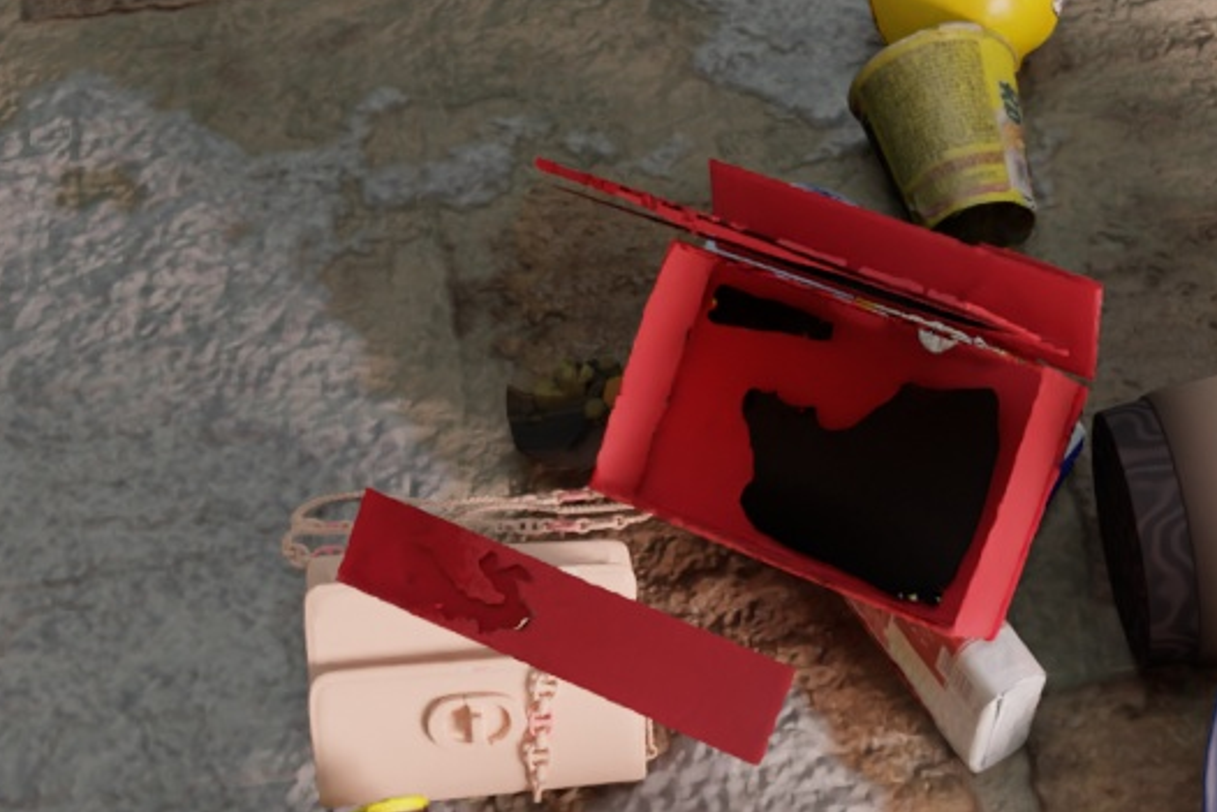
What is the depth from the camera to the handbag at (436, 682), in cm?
104.2
